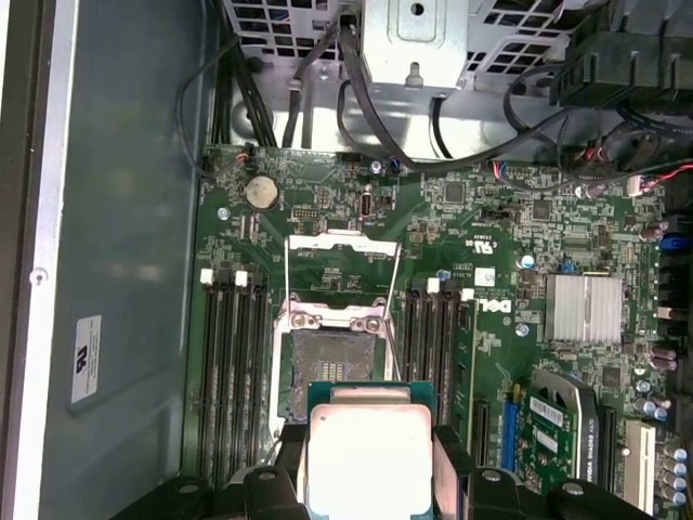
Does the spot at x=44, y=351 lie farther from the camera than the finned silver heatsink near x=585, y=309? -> No
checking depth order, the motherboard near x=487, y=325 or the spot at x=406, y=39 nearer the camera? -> The spot at x=406, y=39
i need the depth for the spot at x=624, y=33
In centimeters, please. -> 20.7 centimeters
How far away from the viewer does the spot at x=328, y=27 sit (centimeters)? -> 24.5 centimeters
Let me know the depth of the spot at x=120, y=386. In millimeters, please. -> 188 millimeters
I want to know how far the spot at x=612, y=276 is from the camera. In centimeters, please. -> 27.7 centimeters
